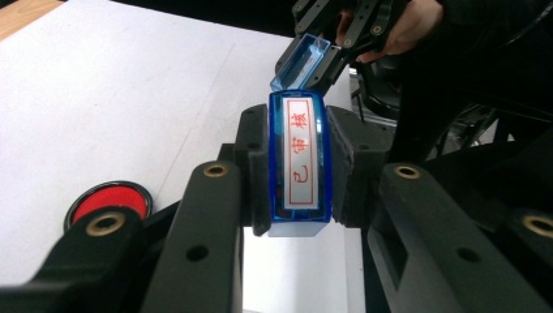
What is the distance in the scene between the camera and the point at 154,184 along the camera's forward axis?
0.908 ft

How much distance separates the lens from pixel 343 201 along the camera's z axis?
0.092m

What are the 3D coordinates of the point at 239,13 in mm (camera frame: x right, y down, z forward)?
(-74, -284, 560)

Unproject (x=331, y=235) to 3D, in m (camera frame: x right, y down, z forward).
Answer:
(0.053, 0.075, 0.270)

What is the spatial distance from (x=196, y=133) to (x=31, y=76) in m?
0.226

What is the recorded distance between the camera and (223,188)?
0.240 ft

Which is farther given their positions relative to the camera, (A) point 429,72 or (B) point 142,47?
(B) point 142,47

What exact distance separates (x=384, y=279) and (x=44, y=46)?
512mm

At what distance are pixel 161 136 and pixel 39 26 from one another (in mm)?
301

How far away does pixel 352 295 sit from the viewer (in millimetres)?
236

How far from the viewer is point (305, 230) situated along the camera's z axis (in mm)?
114

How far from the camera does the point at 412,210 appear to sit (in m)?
0.064

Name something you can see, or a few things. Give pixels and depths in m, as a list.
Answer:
- blue stamp (299, 162): 0.102 m
- cap (303, 60): 0.213 m

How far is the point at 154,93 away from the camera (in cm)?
36.5

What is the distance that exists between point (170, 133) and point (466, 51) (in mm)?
333

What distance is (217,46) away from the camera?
1.510ft

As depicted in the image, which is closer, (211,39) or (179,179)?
(179,179)

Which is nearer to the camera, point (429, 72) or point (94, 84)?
point (429, 72)
